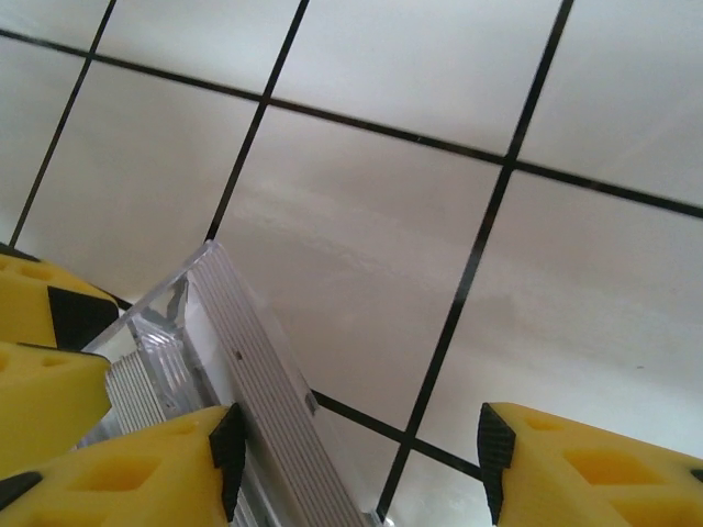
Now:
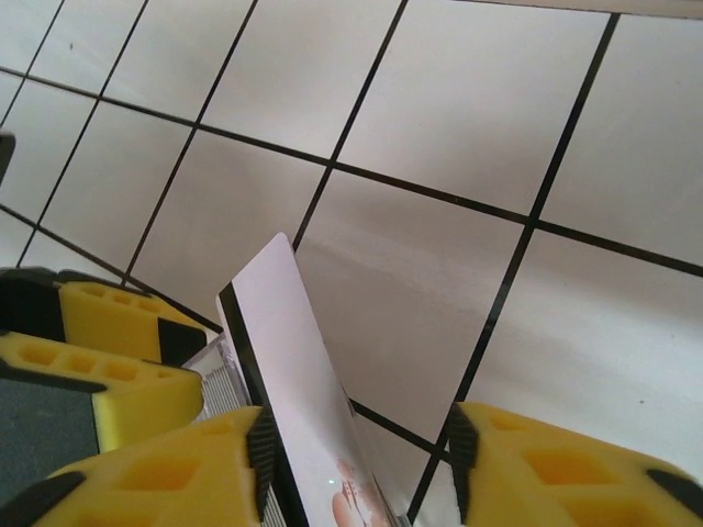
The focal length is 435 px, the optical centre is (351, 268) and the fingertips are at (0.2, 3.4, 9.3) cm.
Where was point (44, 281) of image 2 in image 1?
out of view
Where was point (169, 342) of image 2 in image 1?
[66, 317]
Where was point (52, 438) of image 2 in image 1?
out of view
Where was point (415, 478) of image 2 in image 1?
[384, 470]
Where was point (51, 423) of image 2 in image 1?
out of view
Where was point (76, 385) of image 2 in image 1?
out of view
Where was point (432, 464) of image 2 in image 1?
[402, 455]
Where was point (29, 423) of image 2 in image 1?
out of view
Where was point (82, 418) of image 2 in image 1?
out of view
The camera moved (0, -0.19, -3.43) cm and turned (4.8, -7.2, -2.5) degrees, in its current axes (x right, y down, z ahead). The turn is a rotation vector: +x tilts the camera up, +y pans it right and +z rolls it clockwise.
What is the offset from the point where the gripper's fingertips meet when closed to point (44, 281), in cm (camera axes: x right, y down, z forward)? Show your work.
In image 1: out of view, so can't triangulate
Estimated depth ≈ 17.4 cm
Right of the camera = (x − centre x) × depth ÷ focal length = (44 − 351) × 17.4 ÷ 435 = -12.3 cm
Down from the camera = (y − centre y) × depth ÷ focal length = (281 − 268) × 17.4 ÷ 435 = 0.5 cm
Offset = (right, down, depth) − fingertips = (-12.3, 0.5, 17.4) − (0.2, 3.4, 9.3) = (-12.5, -2.9, 8.1) cm
Would closing now pinch that exact spot? no
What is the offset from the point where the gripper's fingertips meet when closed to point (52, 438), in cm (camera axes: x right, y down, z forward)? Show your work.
In image 1: out of view, so can't triangulate
Estimated depth ≈ 12.1 cm
Right of the camera = (x − centre x) × depth ÷ focal length = (52 − 351) × 12.1 ÷ 435 = -8.3 cm
Down from the camera = (y − centre y) × depth ÷ focal length = (438 − 268) × 12.1 ÷ 435 = 4.7 cm
Offset = (right, down, depth) − fingertips = (-8.3, 4.7, 12.1) − (0.2, 3.4, 9.3) = (-8.5, 1.3, 2.8) cm
Would closing now pinch that exact spot? no
